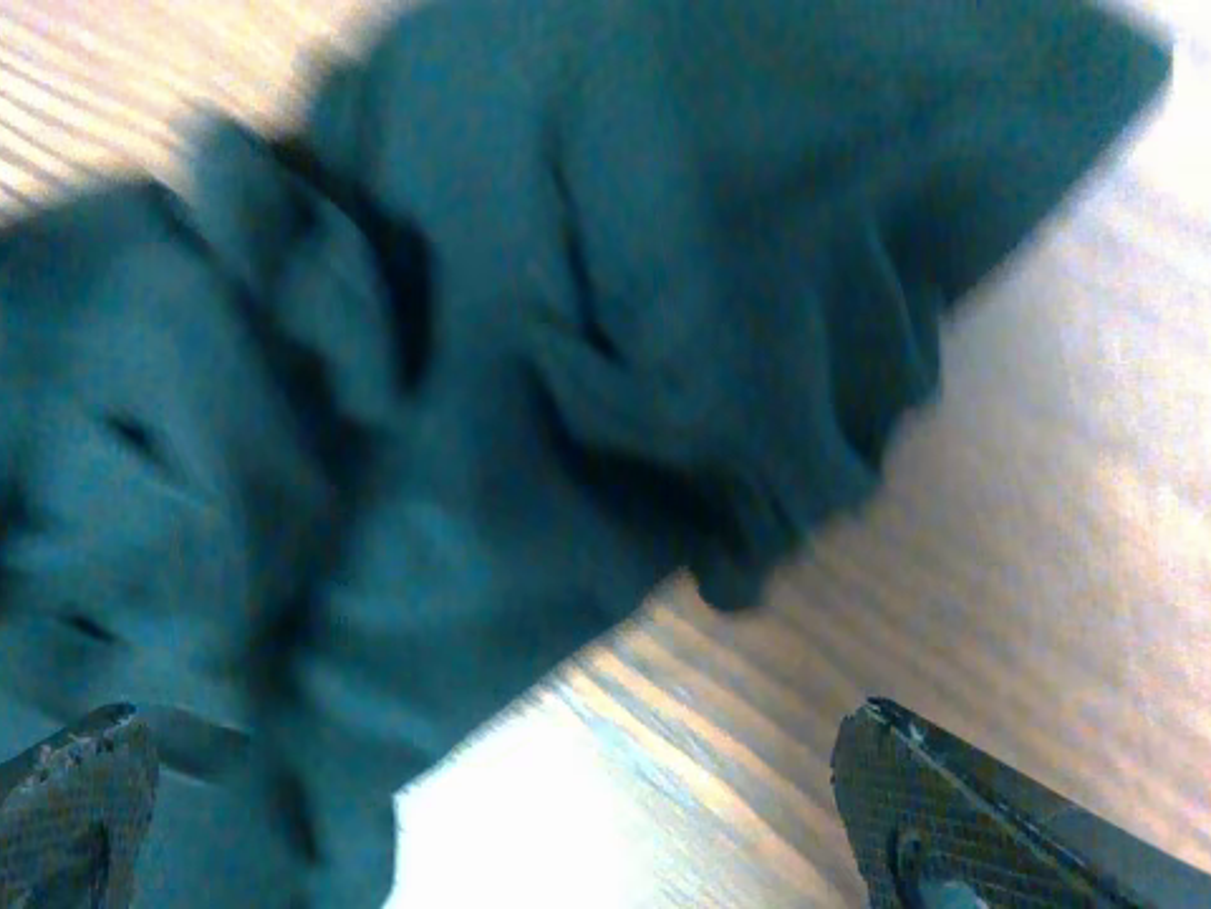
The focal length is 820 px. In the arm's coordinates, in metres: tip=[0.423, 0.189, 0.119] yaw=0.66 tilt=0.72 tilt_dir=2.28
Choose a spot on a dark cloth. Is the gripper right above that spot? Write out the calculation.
Dark cloth: pixel (281, 438)
Spot straight below the gripper: (514, 708)
Error right in the image ≈ -0.052 m
Error up in the image ≈ 0.059 m
Image right, in the arm's axes = (cos(yaw), sin(yaw)) = (cos(0.66), sin(0.66)) = (0.790, 0.613)
Image up, in the arm's axes = (-sin(yaw), cos(yaw)) = (-0.613, 0.790)
Move = error right × image right + error up × image up = -0.052 × (0.790, 0.613) + 0.059 × (-0.613, 0.790) = (-0.077, 0.015) m
Goal = tip + move = (0.423, 0.189) + (-0.077, 0.015) = (0.346, 0.204) m
Distance to move = √((-0.077)² + 0.015²) = 0.078 m
Lined up (within 0.02 m)? 0.078 ≥ 0.02, so no
